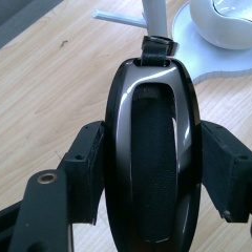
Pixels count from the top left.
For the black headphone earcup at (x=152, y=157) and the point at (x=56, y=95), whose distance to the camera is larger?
It's the point at (x=56, y=95).
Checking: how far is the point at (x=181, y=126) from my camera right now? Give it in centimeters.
I'd estimate 9.4 centimeters.
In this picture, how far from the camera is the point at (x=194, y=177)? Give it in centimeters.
That's 9.4 centimeters.
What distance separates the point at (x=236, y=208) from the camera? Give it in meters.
It's roughly 0.076 meters from the lens.
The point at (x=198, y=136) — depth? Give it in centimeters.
The camera is 9.6 centimeters from the point at (x=198, y=136).
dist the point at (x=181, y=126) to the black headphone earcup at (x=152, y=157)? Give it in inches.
0.7 inches or so.
